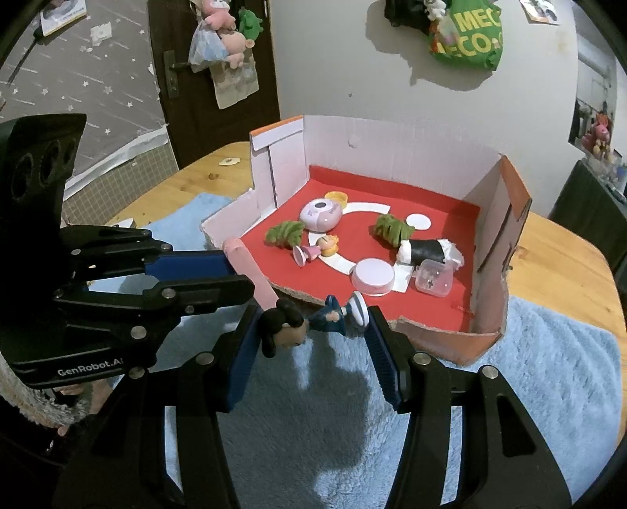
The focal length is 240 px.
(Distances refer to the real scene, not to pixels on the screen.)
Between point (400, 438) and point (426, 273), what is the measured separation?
0.466ft

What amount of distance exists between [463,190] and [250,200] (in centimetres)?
26.8

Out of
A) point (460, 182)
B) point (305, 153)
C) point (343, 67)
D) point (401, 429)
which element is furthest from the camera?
point (343, 67)

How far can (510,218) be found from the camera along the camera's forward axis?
6.20 inches

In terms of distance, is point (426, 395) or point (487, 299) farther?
point (487, 299)

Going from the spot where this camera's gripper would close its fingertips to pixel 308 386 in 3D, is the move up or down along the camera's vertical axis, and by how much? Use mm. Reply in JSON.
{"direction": "down", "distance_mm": 63}

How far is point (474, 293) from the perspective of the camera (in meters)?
0.194

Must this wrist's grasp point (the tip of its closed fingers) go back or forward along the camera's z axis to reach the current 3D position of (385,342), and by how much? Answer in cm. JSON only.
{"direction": "back", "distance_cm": 4.3}

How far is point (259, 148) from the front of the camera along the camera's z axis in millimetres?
259

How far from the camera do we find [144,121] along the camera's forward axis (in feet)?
2.443

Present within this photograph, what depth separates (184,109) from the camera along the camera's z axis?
0.916 metres

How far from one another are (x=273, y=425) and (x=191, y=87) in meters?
1.328

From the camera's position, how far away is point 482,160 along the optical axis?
0.718ft

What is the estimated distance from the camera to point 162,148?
34.50 inches

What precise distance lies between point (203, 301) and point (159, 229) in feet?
0.924

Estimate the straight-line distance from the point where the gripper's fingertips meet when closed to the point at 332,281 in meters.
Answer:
0.095

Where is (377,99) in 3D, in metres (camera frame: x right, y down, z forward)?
(0.353, -0.810, 1.090)

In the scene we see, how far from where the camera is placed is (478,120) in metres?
0.838

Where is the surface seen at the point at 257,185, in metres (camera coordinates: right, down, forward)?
(-0.067, -0.080, 0.287)

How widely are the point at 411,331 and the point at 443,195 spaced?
216mm

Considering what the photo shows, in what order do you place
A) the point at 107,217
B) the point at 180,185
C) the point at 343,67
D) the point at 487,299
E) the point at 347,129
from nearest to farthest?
the point at 487,299 < the point at 347,129 < the point at 180,185 < the point at 107,217 < the point at 343,67

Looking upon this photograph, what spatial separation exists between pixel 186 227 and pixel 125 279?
0.118m

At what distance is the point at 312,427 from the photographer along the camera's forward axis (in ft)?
0.438

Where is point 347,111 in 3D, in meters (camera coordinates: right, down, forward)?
(0.207, -0.806, 1.235)

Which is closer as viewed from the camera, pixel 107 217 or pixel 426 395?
pixel 426 395

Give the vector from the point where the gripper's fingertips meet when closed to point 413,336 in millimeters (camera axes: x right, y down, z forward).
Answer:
(66, 20, 13)

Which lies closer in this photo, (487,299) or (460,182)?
(487,299)
